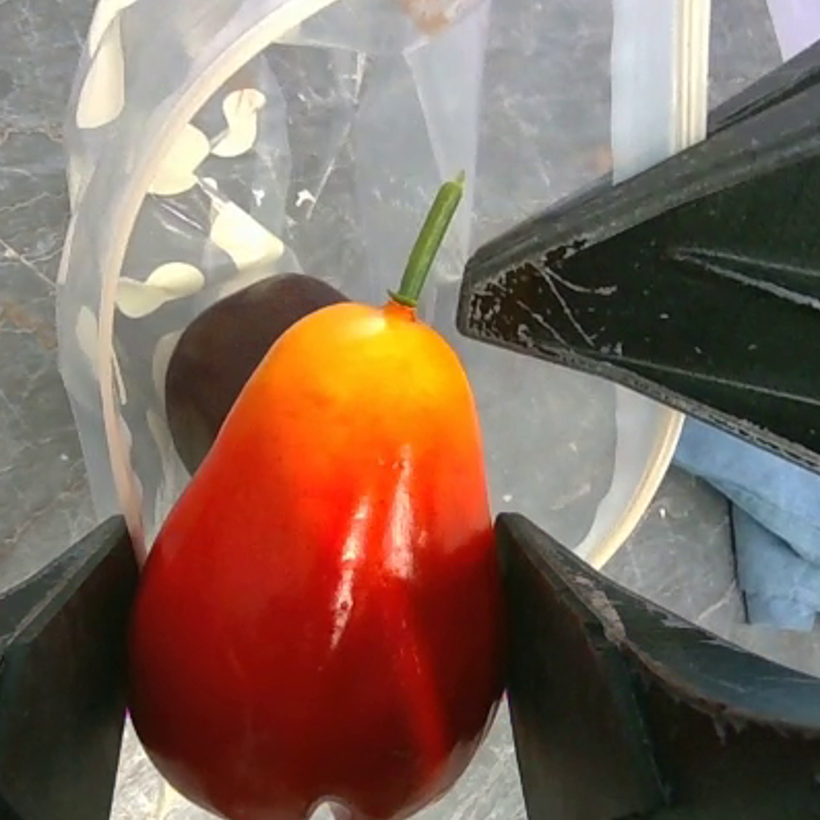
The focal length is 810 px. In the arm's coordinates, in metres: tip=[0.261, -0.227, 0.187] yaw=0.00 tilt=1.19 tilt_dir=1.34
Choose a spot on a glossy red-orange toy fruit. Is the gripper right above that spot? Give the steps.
Glossy red-orange toy fruit: pixel (314, 635)
Spot straight below the gripper: (317, 532)
Gap right in the picture ≈ -0.020 m
Gap up in the picture ≈ -0.018 m
Picture right, in the arm's axes = (cos(yaw), sin(yaw)) = (cos(0.00), sin(0.00)) = (1.000, 0.000)
Picture up, in the arm's axes = (-sin(yaw), cos(yaw)) = (0.000, 1.000)
Move = gap right × picture right + gap up × picture up = -0.020 × (1.000, 0.000) + (-0.018) × (0.000, 1.000) = (-0.020, -0.018) m
Goal = tip + move = (0.261, -0.227) + (-0.020, -0.018) = (0.241, -0.245) m
Length of the move = √((-0.020)² + (-0.018)²) = 0.027 m
Lined up (within 0.02 m)? 0.027 ≥ 0.02, so no
